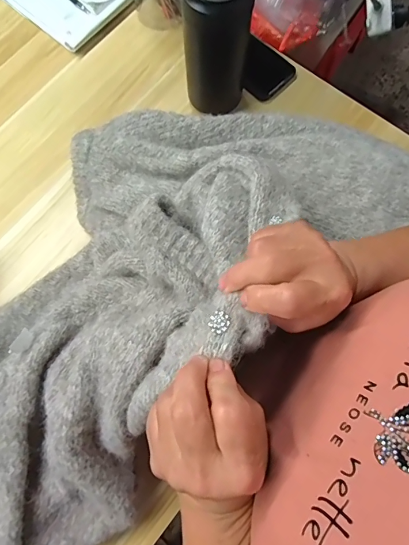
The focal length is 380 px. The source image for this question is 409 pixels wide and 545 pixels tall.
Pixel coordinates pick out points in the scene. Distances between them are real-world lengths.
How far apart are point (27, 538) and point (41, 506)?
3.1cm

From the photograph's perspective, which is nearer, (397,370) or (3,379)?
(397,370)

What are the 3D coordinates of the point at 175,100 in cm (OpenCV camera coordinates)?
(-4.7, -27.6, 60.5)

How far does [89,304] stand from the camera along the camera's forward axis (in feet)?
1.39

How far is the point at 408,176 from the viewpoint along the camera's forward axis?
40.0cm

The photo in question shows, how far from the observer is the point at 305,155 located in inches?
16.76

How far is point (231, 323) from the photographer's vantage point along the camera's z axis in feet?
0.83

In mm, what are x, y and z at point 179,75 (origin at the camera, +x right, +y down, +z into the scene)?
(-39, -311, 593)

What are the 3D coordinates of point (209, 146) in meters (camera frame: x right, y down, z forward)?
(0.006, -0.149, 0.446)

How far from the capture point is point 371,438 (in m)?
0.21

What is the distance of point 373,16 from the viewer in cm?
57.5

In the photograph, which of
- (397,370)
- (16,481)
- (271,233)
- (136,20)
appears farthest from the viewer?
(136,20)

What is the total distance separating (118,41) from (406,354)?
0.62 meters

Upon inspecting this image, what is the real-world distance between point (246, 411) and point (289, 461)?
50 mm

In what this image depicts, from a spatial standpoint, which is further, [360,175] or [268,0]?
[268,0]

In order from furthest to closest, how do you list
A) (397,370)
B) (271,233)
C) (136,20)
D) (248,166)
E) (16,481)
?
1. (136,20)
2. (16,481)
3. (248,166)
4. (271,233)
5. (397,370)

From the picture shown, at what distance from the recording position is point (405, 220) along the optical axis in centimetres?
39.3

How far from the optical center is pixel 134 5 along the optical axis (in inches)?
24.18

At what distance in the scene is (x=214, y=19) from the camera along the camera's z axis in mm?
425

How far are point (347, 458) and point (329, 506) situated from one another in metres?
0.03

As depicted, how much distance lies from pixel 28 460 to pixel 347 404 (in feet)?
1.10

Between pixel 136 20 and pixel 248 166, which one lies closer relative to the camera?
pixel 248 166

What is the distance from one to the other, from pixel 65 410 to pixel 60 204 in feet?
1.02
